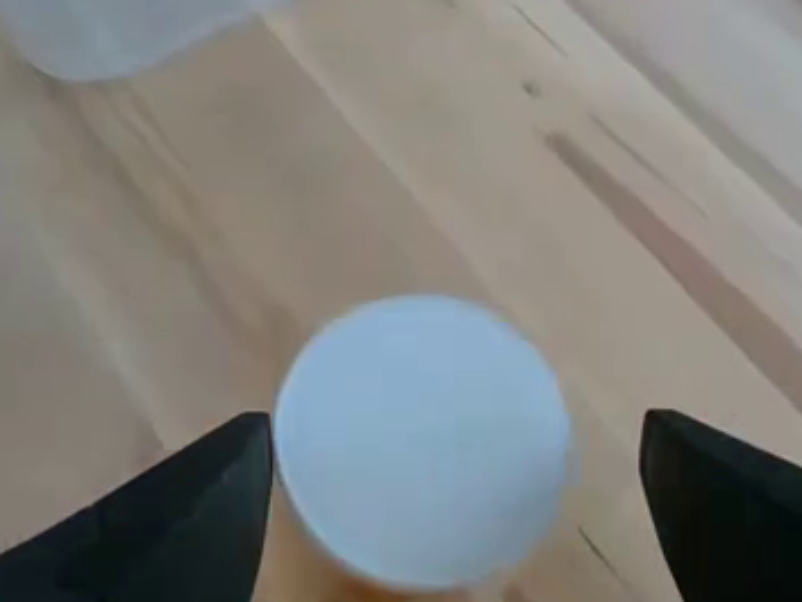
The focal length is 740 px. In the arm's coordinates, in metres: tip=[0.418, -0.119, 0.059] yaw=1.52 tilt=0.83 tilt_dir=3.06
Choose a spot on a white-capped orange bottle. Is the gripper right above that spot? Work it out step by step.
White-capped orange bottle: at (419, 444)
Going straight down, the gripper lands at: (472, 437)
Error right in the image ≈ -0.008 m
Error up in the image ≈ -0.001 m
Image right, in the arm's axes = (cos(yaw), sin(yaw)) = (cos(1.52), sin(1.52)) = (0.051, 0.999)
Image up, in the arm's axes = (-sin(yaw), cos(yaw)) = (-0.999, 0.051)
Move = error right × image right + error up × image up = -0.008 × (0.051, 0.999) + (-0.001) × (-0.999, 0.051) = (0.001, -0.008) m
New position = tip + move = (0.418, -0.119) + (0.001, -0.008) = (0.419, -0.127) m
Length of the move = √(0.001² + (-0.008)²) = 0.008 m
Lined up (within 0.02 m)? 0.008 < 0.02, so yes
